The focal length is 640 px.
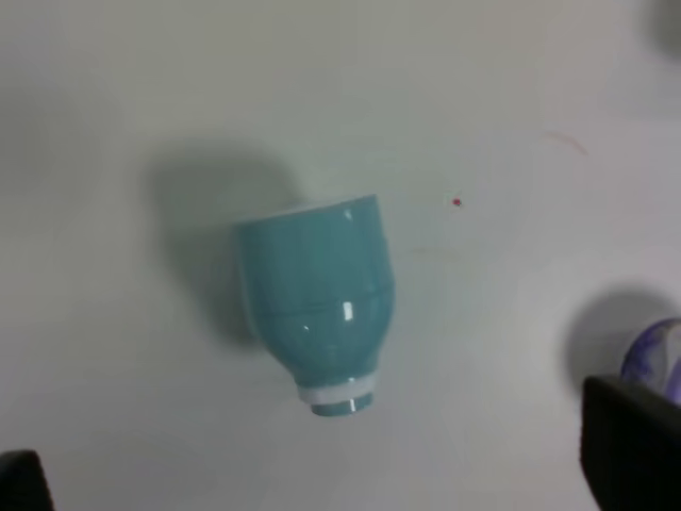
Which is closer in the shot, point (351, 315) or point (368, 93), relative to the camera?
point (351, 315)

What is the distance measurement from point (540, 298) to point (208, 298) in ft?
0.53

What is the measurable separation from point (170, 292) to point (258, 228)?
0.314 feet

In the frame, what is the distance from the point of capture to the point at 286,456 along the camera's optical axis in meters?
0.32

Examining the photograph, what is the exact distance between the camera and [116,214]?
29.5 centimetres

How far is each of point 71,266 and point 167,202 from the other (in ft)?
0.17

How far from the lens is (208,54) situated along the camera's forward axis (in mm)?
294

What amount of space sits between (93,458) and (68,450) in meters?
0.01

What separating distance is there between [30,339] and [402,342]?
172 millimetres

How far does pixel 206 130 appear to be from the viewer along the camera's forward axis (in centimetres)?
29.7

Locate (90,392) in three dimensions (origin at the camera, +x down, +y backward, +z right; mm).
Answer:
(61, -301, -118)

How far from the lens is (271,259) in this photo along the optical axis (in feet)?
0.74

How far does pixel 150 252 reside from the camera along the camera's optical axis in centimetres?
29.8

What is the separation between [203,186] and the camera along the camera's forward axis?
29.9 centimetres

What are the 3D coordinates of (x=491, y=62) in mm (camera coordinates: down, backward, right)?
(-94, -310, 69)

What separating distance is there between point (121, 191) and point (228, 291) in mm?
66

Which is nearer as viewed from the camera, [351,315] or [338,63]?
[351,315]

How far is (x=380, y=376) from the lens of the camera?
1.039ft

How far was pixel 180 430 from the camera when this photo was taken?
0.31 metres

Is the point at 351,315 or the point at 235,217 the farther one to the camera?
the point at 235,217

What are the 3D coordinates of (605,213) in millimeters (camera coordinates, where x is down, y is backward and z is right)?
(-23, -323, 129)
